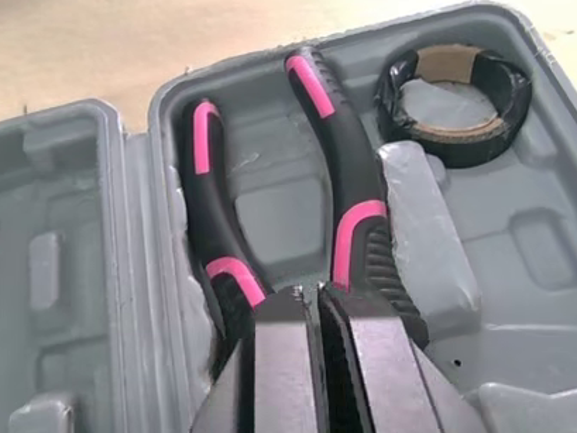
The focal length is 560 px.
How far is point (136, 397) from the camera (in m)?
0.13
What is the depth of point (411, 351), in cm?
7.1
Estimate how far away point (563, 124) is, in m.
0.16
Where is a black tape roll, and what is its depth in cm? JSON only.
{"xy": [457, 64], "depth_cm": 17.9}
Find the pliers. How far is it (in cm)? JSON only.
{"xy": [363, 265], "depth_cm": 13.3}
